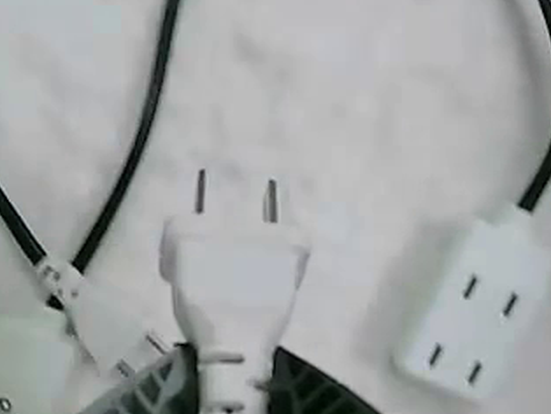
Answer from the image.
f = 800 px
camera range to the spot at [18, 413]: 0.25 meters
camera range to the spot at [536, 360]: 0.24 meters
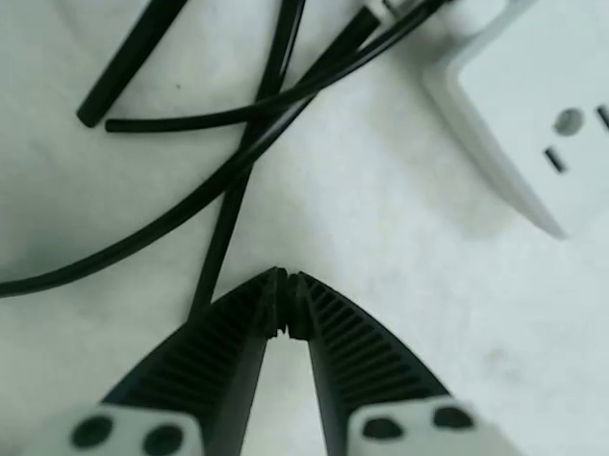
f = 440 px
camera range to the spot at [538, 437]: 0.15 meters
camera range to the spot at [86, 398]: 0.15 meters
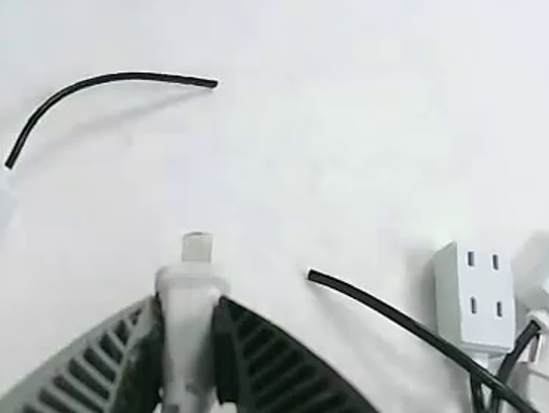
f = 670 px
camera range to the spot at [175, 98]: 0.31 meters
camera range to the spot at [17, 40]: 0.30 meters
